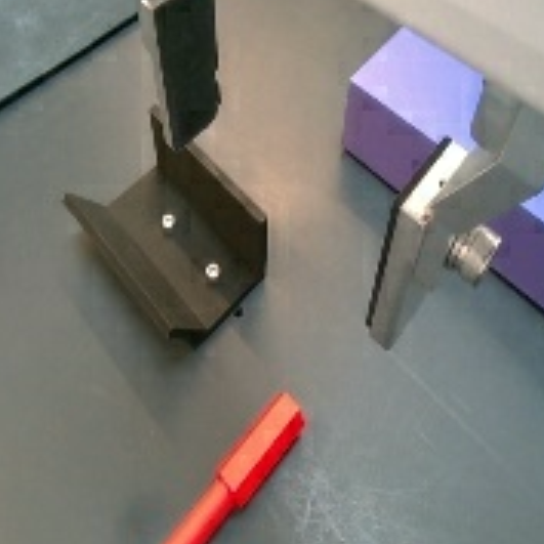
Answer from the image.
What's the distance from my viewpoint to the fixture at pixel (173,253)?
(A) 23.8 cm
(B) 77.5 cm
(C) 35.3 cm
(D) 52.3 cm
(C)
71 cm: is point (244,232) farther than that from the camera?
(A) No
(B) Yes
(A)
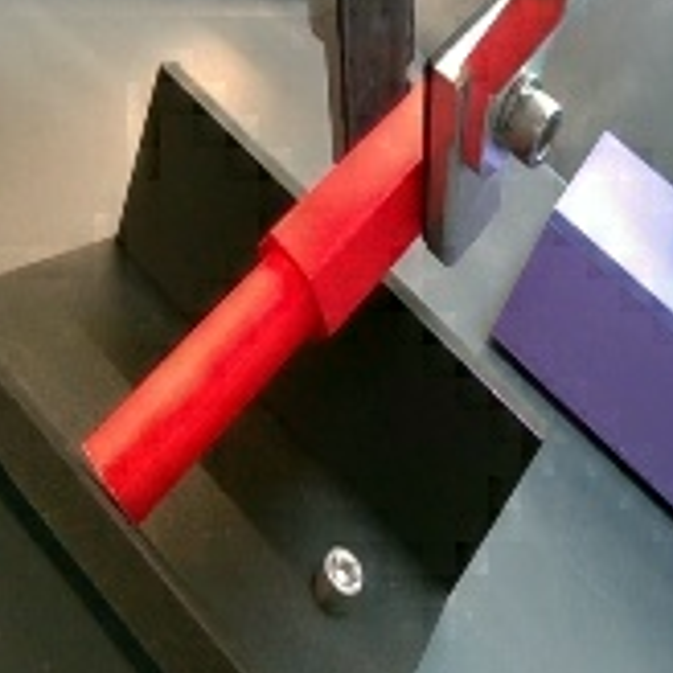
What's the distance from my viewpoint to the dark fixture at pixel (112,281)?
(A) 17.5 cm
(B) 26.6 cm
(A)
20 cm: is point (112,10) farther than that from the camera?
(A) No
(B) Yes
(B)
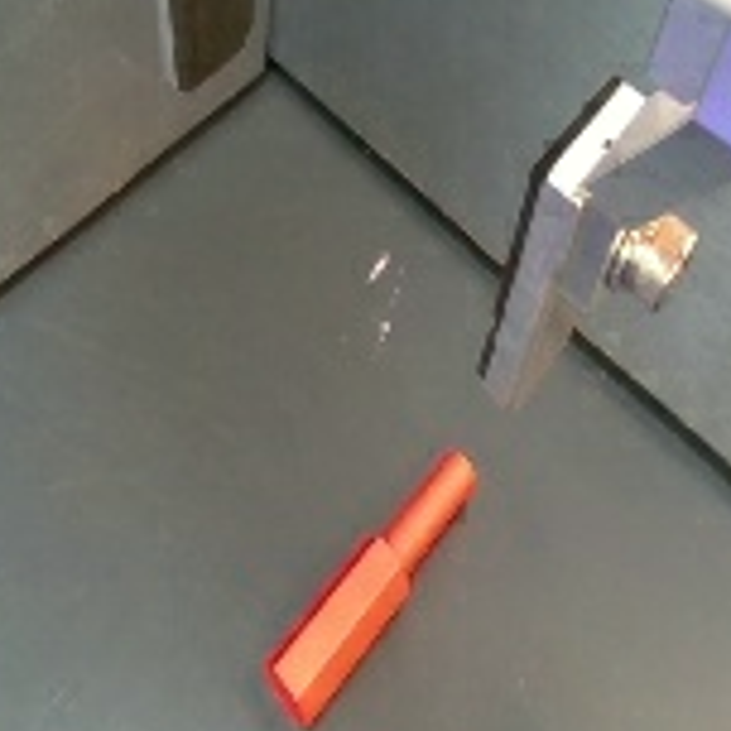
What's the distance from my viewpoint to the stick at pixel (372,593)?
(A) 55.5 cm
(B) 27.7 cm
(B)
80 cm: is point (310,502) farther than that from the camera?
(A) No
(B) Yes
(A)
